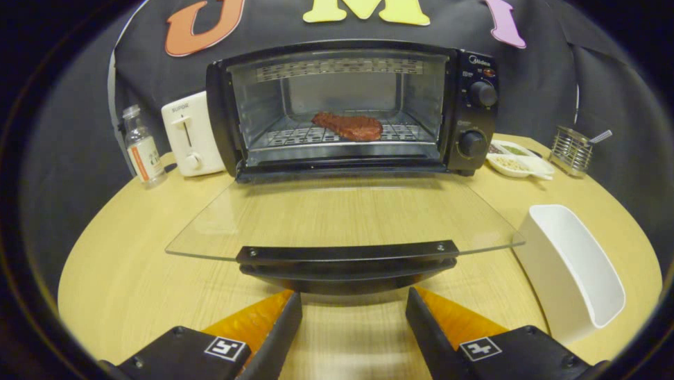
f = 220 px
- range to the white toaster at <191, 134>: 294 millimeters
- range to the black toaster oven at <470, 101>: 202 millimeters
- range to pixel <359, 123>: 279 millimeters
